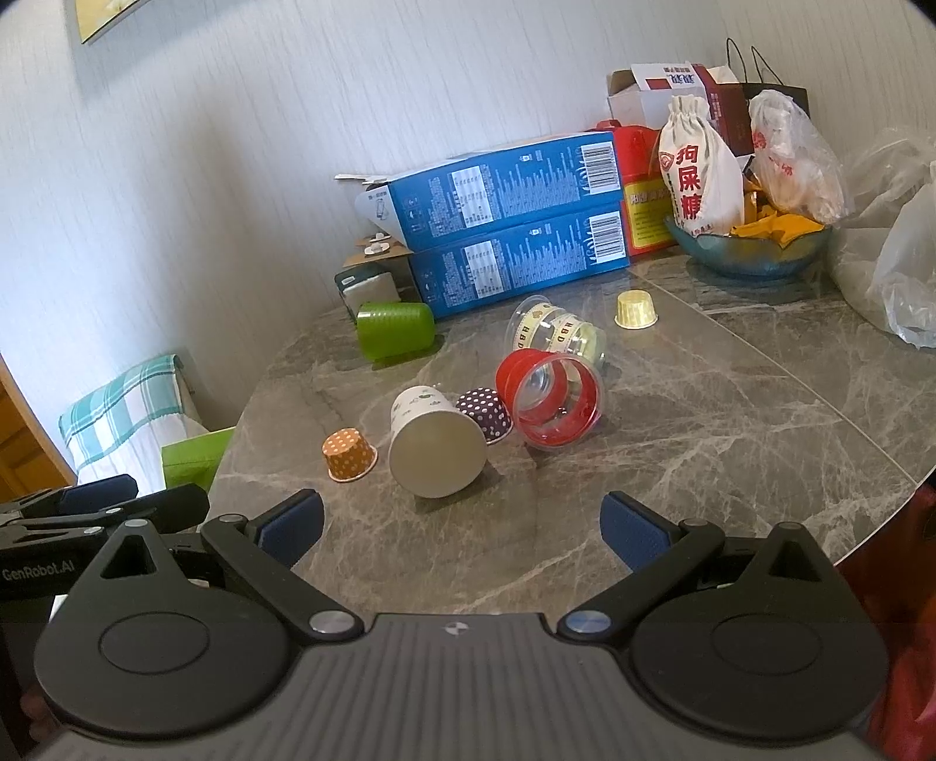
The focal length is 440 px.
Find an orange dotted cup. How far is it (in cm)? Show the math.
Position in the image: (348, 455)
Opposite edges: (342, 428), (357, 479)
Size in the image = √((357 − 342)² + (479 − 428)²) = 53 px
Real size ≈ 4.8 cm
Depth = focal length × real size / size in the image = 440 × 4.8 / 53 = 39.8 cm
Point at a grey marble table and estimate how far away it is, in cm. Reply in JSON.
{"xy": [732, 410], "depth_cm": 30.1}
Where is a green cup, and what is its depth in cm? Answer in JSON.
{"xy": [394, 330], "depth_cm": 51.5}
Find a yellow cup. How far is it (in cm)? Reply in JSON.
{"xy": [635, 310], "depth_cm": 43.5}
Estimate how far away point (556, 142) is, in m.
0.49
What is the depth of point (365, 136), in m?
0.67
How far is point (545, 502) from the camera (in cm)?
29.1
